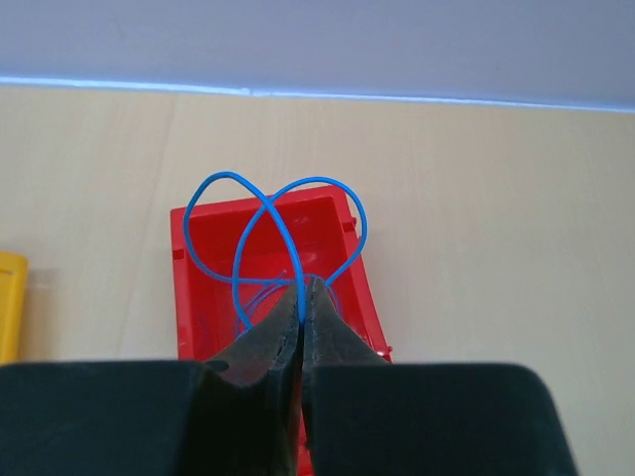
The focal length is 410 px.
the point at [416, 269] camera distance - 34.3 centimetres
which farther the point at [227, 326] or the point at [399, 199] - the point at [399, 199]
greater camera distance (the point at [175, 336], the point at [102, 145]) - the point at [102, 145]
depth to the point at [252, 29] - 36.9 centimetres
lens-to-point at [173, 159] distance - 38.2 centimetres
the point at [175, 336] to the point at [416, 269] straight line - 20.1 centimetres
